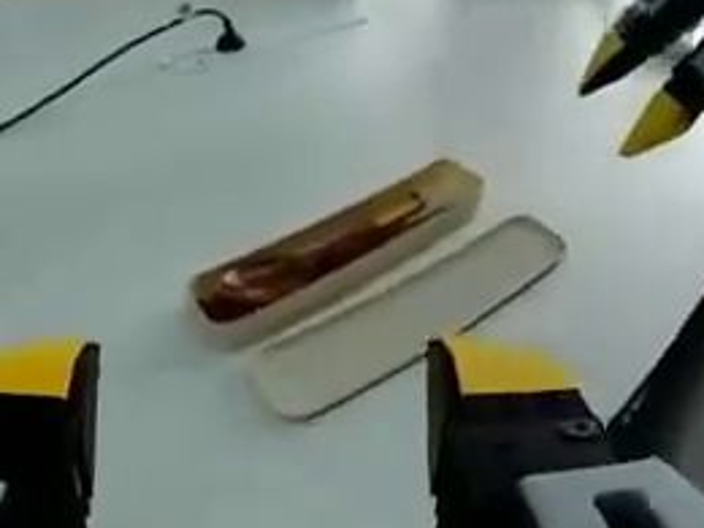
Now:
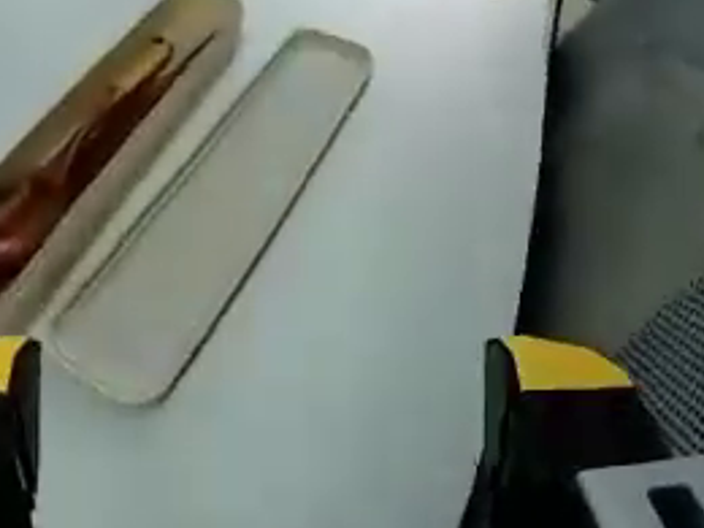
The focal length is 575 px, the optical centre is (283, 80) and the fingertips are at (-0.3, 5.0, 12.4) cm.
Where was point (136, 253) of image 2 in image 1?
[340, 328]
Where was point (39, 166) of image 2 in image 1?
[298, 252]
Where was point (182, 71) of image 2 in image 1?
[424, 221]
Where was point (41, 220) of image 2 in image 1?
[286, 285]
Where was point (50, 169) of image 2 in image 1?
[305, 256]
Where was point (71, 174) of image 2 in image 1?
[319, 264]
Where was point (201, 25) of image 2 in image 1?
[450, 193]
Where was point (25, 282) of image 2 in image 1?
[260, 318]
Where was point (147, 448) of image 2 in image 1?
[283, 444]
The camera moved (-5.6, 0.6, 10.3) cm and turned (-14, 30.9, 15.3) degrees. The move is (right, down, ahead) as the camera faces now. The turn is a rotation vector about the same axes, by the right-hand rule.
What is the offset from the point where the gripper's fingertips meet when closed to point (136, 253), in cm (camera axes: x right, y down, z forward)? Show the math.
Same point in image 1: (340, 328)
Lens distortion: too large to triangulate
Estimated depth ~ 23.6 cm
Right of the camera ~ -6.4 cm
Down from the camera ~ 7.5 cm
From the fingertips = (right, down, depth) - fingertips = (-6.4, 7.5, 23.6) - (-0.3, 5.0, 12.4) = (-6.1, 2.5, 11.2) cm
Is that point where the fingertips would close? no
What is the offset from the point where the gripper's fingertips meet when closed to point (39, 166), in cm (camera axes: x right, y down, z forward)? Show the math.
Same point in image 1: (298, 252)
Lens distortion: too large to triangulate
Estimated depth ~ 24.9 cm
Right of the camera ~ -11.4 cm
Down from the camera ~ 4.0 cm
From the fingertips = (right, down, depth) - fingertips = (-11.4, 4.0, 24.9) - (-0.3, 5.0, 12.4) = (-11.1, -1.0, 12.5) cm
Is that point where the fingertips would close? no
